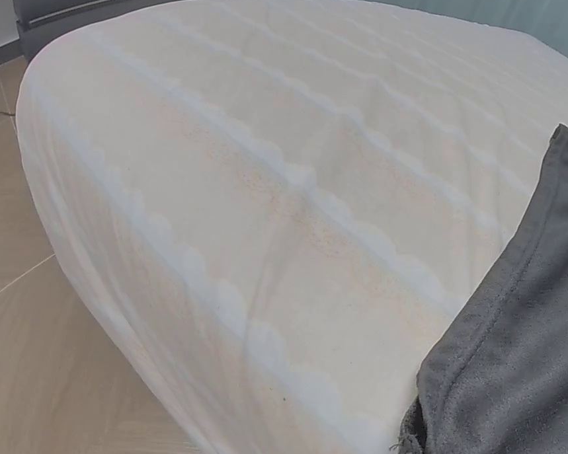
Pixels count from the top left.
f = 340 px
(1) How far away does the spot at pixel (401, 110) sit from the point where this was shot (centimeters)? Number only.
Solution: 27.5
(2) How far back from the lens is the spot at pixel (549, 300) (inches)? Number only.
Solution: 5.6
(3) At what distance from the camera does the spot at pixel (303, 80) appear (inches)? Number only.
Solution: 11.3
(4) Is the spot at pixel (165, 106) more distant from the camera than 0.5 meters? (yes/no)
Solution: no
